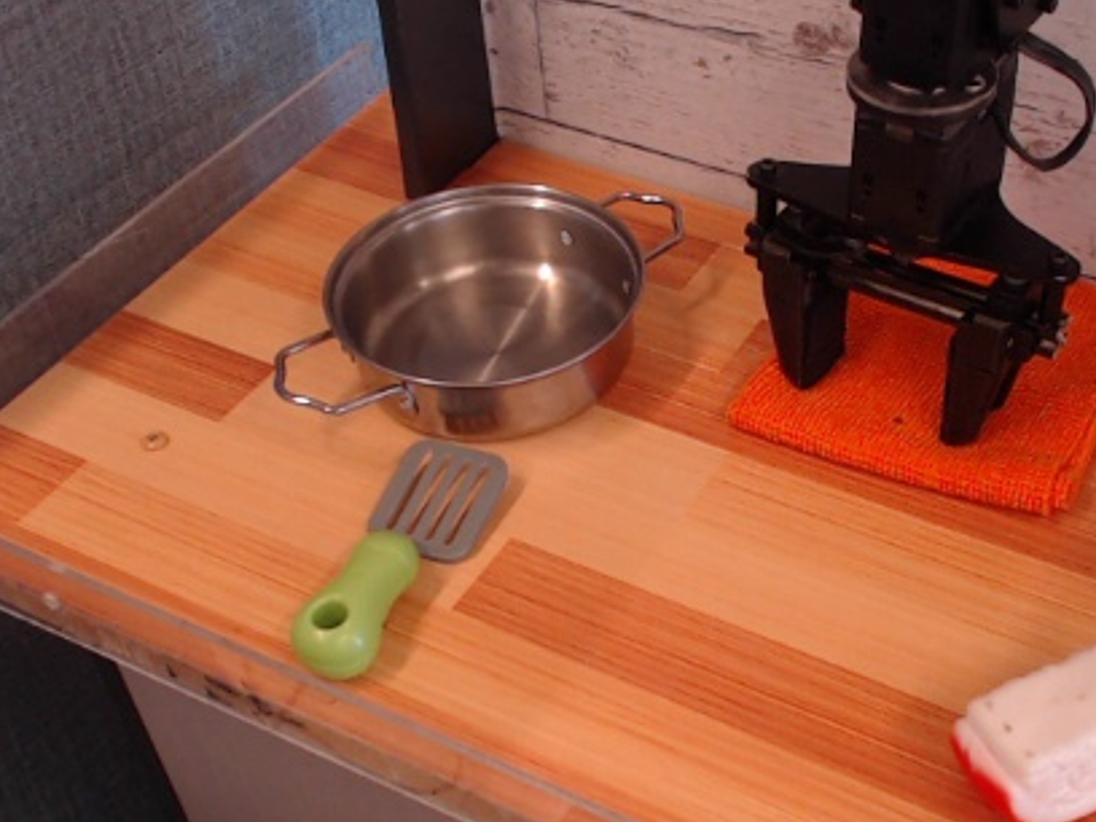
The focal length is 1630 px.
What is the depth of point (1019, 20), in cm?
42.1
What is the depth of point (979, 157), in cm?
45.6
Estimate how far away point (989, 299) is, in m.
0.460
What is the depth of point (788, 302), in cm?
49.0
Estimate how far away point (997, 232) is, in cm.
46.0
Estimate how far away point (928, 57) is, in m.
0.419
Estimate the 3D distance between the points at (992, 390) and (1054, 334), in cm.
2.5
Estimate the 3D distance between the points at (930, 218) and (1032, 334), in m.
0.045
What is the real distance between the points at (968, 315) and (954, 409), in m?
0.032
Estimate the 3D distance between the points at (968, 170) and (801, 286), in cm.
6.2
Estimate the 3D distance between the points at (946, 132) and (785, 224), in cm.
7.0
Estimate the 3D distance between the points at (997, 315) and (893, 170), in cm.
5.0
